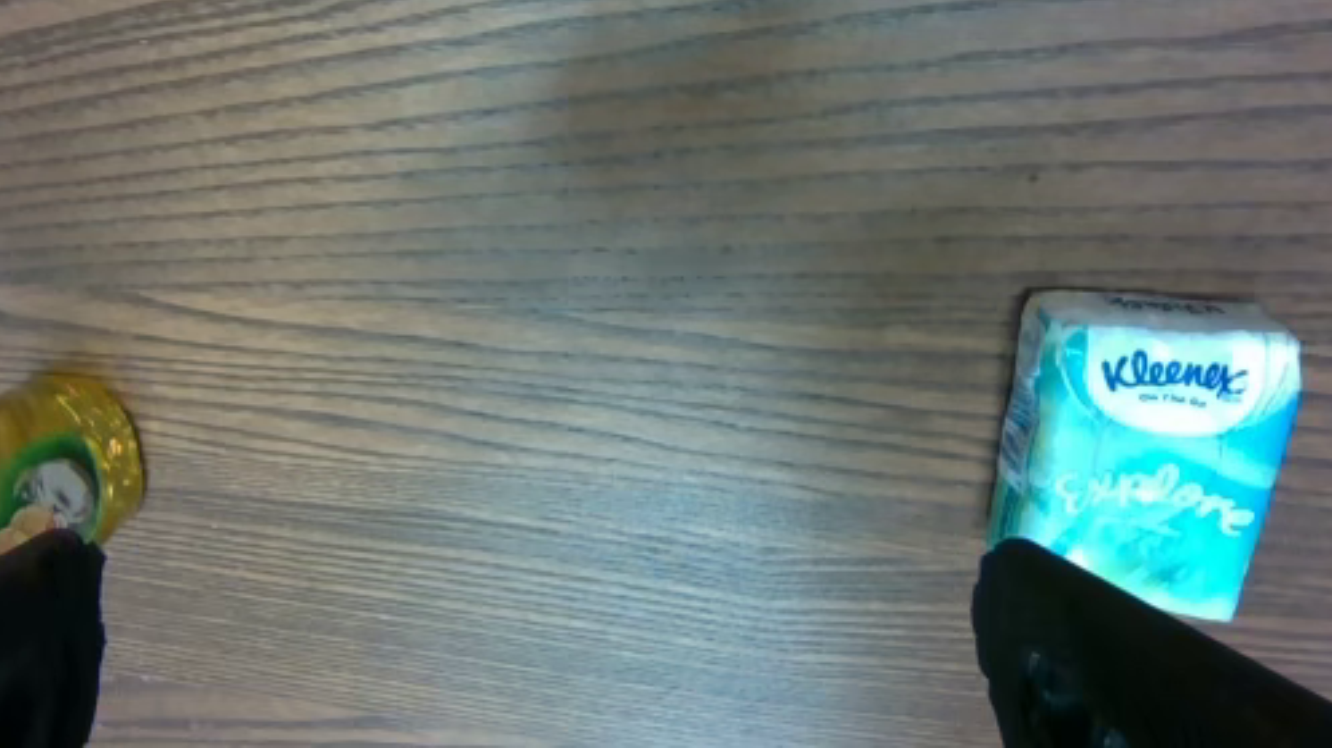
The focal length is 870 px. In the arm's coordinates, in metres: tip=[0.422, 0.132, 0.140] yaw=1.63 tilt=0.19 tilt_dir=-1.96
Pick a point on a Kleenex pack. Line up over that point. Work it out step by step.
Kleenex pack: at (1153, 398)
Going straight down, the gripper lands at: (657, 209)
Gap right in the image ~ 0.112 m
Gap up in the image ~ -0.026 m
Image right, in the arm's axes = (cos(yaw), sin(yaw)) = (cos(1.63), sin(1.63)) = (-0.059, 0.998)
Image up, in the arm's axes = (-sin(yaw), cos(yaw)) = (-0.998, -0.059)
Move = gap right * image right + gap up * image up = 0.112 * (-0.059, 0.998) + (-0.026) * (-0.998, -0.059) = (0.019, 0.113) m
Target = tip + move = (0.422, 0.132) + (0.019, 0.113) = (0.441, 0.245) m
Length of the move = sqrt(0.019**2 + 0.113**2) = 0.115 m
Lined up to begin with (within 0.02 m)? 0.115 >= 0.02, so no
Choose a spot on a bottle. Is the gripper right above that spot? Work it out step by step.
Bottle: at (28, 467)
Going straight down, the gripper lands at: (657, 209)
Gap right in the image ~ -0.177 m
Gap up in the image ~ -0.078 m
Image right, in the arm's axes = (cos(yaw), sin(yaw)) = (cos(1.63), sin(1.63)) = (-0.059, 0.998)
Image up, in the arm's axes = (-sin(yaw), cos(yaw)) = (-0.998, -0.059)
Move = gap right * image right + gap up * image up = -0.177 * (-0.059, 0.998) + (-0.078) * (-0.998, -0.059) = (0.088, -0.172) m
Target = tip + move = (0.422, 0.132) + (0.088, -0.172) = (0.510, -0.040) m
Length of the move = sqrt(0.088**2 + (-0.172)**2) = 0.193 m
Lined up (within 0.02 m)? 0.193 >= 0.02, so no
